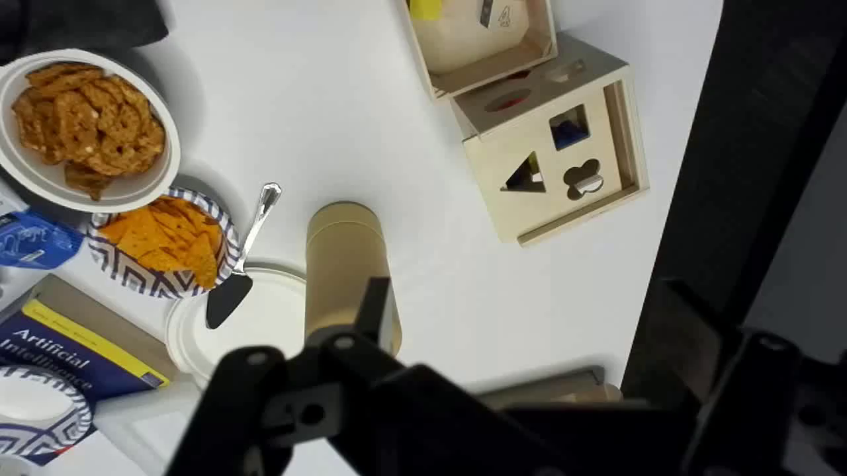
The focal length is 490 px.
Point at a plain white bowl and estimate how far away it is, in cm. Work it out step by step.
Location: (130, 192)
Endpoints: (90, 53), (90, 211)
Apparent size = 211 − 53 = 158 px
True size ≈ 14.8 cm
Depth = focal length × true size ÷ apparent size = 490 × 14.8 ÷ 158 = 45.9 cm
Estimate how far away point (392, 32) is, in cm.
49.1
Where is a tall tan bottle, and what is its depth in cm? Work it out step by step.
Location: (345, 243)
Endpoints: (306, 270), (389, 271)
Apparent size = √((389 − 306)² + (271 − 270)²) = 83 px
True size ≈ 8.7 cm
Depth = focal length × true size ÷ apparent size = 490 × 8.7 ÷ 83 = 51.4 cm
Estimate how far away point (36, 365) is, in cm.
57.9
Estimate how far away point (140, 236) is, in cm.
52.9
